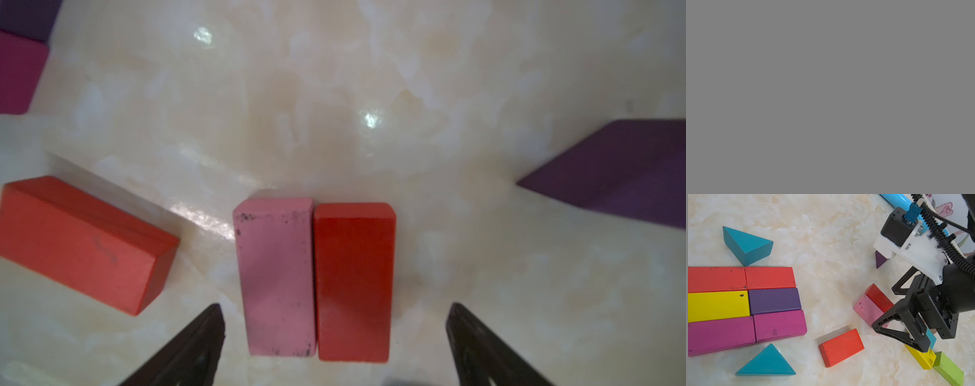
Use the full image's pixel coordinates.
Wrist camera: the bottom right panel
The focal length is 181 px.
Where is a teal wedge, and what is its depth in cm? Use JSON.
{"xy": [748, 245], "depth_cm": 21.9}
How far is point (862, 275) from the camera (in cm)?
33.1
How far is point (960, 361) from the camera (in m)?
0.37
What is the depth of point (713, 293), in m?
0.20
